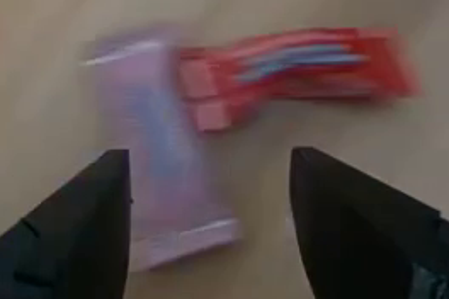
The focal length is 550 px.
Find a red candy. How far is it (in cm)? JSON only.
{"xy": [322, 63], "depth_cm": 14.6}
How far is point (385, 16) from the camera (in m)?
0.159
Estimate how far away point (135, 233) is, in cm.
14.4
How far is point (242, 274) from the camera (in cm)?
14.2
